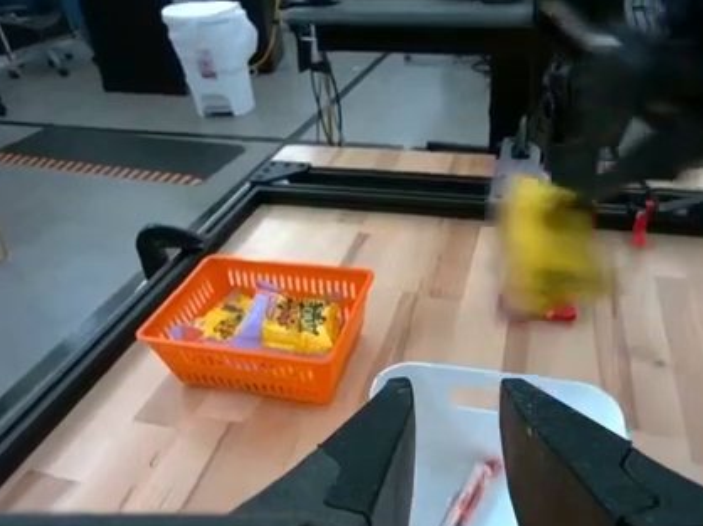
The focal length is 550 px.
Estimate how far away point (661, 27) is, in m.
0.252
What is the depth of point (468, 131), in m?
2.988
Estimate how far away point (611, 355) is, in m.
0.437
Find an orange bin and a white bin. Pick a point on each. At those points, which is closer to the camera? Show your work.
Orange bin: pixel (271, 373), depth ~ 38.8 cm
White bin: pixel (211, 29), depth ~ 317.0 cm
Compare the depths: 38.8 < 317.0
Answer: orange bin
